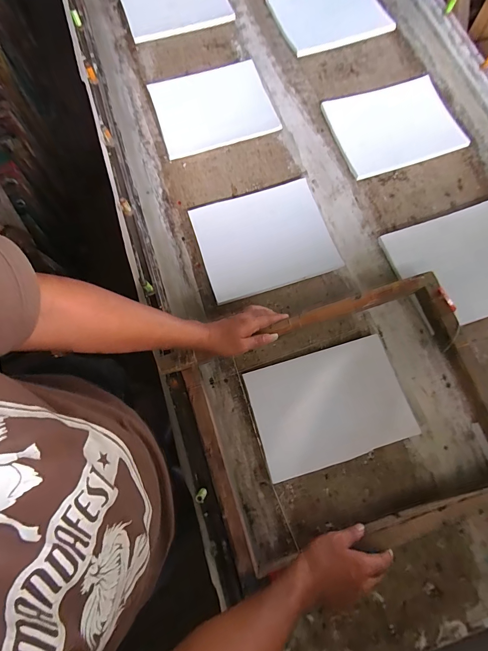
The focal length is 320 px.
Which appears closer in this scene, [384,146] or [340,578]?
[340,578]

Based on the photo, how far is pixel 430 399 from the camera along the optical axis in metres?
0.595

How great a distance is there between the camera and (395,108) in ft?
2.383

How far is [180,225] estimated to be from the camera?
2.277ft

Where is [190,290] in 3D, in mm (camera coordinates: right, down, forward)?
(-110, -73, 668)

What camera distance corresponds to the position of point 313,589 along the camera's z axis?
42.6cm

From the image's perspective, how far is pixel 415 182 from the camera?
2.296 ft

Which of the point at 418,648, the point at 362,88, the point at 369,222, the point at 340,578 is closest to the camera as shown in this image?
the point at 340,578

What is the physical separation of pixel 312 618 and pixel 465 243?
0.709 m

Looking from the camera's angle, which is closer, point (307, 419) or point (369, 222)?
point (307, 419)

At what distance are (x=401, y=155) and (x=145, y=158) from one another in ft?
1.881

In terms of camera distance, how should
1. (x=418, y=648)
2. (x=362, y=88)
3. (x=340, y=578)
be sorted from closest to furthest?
1. (x=340, y=578)
2. (x=418, y=648)
3. (x=362, y=88)

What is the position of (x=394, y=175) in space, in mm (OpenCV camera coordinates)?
(333, -331, 704)

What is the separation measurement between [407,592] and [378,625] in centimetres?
6.8

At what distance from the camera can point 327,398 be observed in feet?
1.935

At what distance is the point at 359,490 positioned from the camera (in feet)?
1.850

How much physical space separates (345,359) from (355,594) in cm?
33.6

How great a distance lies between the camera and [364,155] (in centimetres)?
70.8

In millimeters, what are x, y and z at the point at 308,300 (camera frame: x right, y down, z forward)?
(128, -51, 646)

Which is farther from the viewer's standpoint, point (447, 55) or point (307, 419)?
point (447, 55)

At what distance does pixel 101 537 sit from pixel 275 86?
893mm

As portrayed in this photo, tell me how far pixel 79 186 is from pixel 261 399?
4.071 feet

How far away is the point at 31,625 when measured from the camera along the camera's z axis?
8.90 inches
